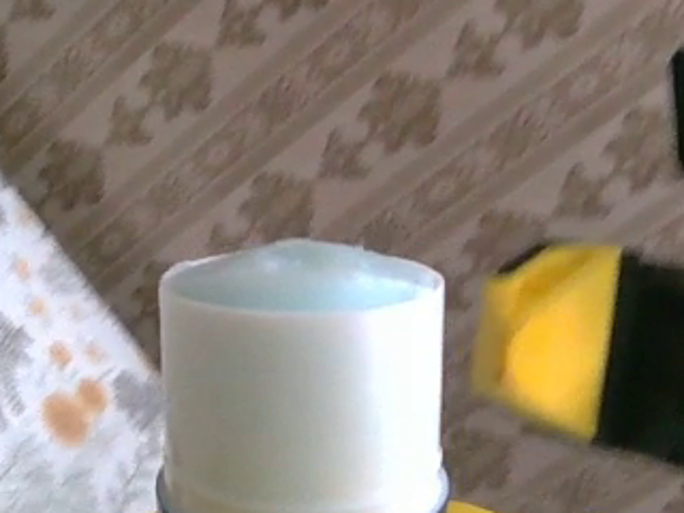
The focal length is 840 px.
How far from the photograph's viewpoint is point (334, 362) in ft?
0.198

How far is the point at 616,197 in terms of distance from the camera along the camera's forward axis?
67.6cm

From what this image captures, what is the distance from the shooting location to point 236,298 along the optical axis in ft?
0.202

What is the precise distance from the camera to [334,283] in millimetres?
63

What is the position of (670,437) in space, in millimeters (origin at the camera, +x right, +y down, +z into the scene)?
(97, 54, 254)

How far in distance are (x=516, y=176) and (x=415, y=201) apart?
83 millimetres

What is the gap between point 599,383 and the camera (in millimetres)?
249

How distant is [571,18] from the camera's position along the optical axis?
2.132ft

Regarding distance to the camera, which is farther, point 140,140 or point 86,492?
point 140,140

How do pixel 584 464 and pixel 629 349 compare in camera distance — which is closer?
pixel 629 349

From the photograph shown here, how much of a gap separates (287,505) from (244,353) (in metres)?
0.012

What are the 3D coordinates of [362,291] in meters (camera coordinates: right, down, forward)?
(0.001, 0.003, 0.063)

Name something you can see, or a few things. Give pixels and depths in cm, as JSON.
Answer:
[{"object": "uncapped white-and-blue glue stick", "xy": [302, 460], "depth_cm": 6.1}]

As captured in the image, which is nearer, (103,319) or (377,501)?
(377,501)

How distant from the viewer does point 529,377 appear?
21.8 centimetres

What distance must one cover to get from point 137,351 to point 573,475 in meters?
0.386

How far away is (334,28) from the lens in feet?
2.229

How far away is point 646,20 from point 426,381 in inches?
25.40
